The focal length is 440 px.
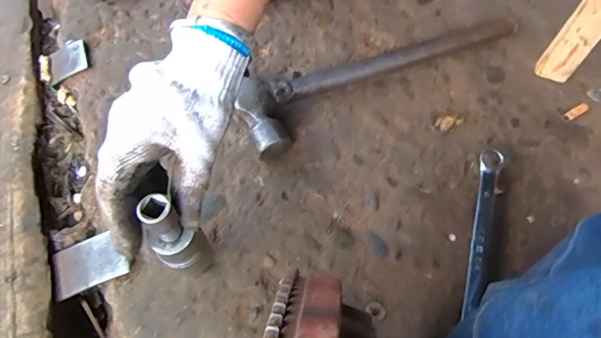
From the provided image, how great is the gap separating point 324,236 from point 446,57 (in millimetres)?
292

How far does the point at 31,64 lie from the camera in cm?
51.6

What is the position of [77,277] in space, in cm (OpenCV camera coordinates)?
(-20.3, 9.9, 39.8)

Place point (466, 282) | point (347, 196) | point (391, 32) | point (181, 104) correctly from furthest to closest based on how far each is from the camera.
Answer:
point (391, 32), point (347, 196), point (466, 282), point (181, 104)

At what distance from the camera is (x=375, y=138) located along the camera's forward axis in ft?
1.628

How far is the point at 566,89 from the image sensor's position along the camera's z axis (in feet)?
1.773

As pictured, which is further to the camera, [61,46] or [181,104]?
[61,46]

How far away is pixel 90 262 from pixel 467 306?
1.145ft

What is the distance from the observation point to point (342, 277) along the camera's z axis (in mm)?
418

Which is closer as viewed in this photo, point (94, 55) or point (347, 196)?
point (347, 196)

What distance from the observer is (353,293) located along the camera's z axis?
41.3cm

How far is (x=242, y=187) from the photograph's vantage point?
0.456m

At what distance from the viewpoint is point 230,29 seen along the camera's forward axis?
11.48 inches

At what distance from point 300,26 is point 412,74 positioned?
0.157m

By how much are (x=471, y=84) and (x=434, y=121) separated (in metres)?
0.079

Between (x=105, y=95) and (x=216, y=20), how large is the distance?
27.3 centimetres

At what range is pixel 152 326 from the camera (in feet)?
1.254

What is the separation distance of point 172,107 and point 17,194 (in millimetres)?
257

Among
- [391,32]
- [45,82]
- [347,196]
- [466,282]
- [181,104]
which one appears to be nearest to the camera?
[181,104]

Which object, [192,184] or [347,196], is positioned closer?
[192,184]

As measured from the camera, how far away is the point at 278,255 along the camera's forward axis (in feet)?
1.384

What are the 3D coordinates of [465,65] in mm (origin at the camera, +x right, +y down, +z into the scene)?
(209, -131, 552)

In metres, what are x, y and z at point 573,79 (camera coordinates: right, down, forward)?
(0.341, -0.112, 0.546)
